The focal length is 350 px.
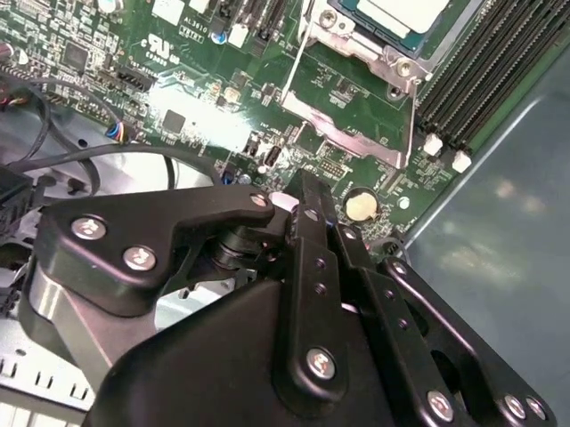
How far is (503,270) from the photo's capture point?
0.162 m

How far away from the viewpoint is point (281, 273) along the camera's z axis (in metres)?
0.095

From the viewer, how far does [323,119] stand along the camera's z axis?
7.89 inches

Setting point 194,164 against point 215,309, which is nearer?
point 215,309

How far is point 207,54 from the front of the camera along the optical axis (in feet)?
0.610

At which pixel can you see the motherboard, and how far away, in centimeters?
[206,80], 19.2 centimeters

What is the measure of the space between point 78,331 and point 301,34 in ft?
0.551

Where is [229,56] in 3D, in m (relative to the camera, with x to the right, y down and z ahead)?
(-0.029, -0.082, 0.186)

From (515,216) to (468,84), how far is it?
7.5cm

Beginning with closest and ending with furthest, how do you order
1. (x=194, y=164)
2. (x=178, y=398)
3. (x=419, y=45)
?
1. (x=178, y=398)
2. (x=419, y=45)
3. (x=194, y=164)

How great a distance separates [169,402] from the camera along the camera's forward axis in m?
0.052

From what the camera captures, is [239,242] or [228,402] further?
[239,242]

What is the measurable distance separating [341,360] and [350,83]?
16.1 cm

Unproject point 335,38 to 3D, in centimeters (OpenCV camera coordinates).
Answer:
(2.6, -8.7, 17.7)

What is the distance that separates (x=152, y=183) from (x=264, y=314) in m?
0.187

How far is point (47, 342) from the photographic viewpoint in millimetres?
76

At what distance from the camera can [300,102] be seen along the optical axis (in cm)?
19.7

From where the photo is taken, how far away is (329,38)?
0.177 metres
